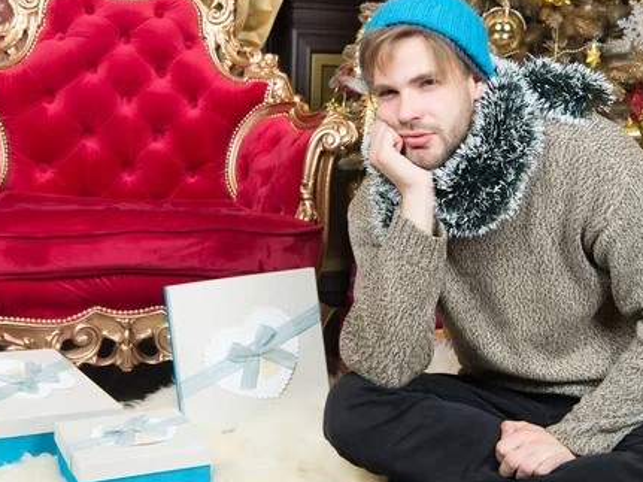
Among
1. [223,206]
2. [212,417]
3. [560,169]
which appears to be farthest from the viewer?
[223,206]

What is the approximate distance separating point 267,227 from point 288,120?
1.73 feet

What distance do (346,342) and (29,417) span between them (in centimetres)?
63

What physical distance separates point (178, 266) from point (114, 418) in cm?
56

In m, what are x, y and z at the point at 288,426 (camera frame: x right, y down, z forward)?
(-0.07, 0.38, 2.24)

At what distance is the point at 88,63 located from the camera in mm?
3142

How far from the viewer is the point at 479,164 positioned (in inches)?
68.0

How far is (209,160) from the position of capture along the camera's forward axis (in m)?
3.16

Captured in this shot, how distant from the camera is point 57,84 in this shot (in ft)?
10.2

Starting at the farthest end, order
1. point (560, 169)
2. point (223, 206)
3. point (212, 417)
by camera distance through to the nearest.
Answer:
point (223, 206)
point (212, 417)
point (560, 169)

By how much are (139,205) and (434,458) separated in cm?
130

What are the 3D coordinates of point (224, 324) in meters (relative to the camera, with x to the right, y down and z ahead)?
(-0.21, 0.18, 2.36)

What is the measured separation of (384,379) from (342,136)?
42.2 inches

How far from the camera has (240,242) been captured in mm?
2543

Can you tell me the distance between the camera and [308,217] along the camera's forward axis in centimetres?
275

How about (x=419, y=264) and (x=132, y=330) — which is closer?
(x=419, y=264)

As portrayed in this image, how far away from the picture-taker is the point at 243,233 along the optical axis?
2.54m

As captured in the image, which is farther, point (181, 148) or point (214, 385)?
point (181, 148)

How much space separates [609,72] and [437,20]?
143 cm

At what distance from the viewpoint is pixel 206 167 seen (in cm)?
316

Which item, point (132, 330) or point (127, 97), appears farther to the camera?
point (127, 97)

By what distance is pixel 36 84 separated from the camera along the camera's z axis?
121 inches

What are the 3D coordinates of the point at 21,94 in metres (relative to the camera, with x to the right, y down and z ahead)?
(-0.83, -0.41, 3.03)
